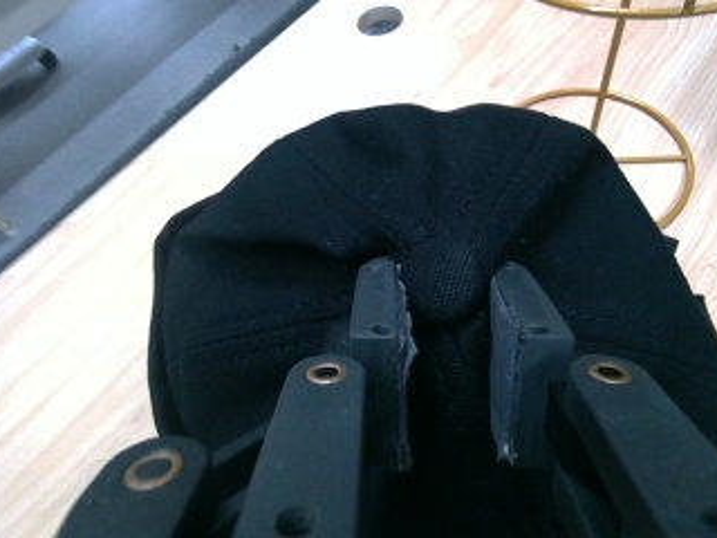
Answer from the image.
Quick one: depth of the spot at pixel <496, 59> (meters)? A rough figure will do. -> 0.4
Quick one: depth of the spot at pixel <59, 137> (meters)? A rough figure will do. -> 1.5
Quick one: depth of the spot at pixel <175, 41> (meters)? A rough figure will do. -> 1.6
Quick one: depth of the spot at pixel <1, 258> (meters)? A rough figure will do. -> 1.3
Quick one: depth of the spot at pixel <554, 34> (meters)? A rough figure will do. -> 0.4
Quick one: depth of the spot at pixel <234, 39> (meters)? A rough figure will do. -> 1.5
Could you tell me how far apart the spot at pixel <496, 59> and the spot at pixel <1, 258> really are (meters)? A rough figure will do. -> 1.3
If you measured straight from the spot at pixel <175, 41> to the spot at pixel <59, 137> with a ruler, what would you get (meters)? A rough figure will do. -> 0.5
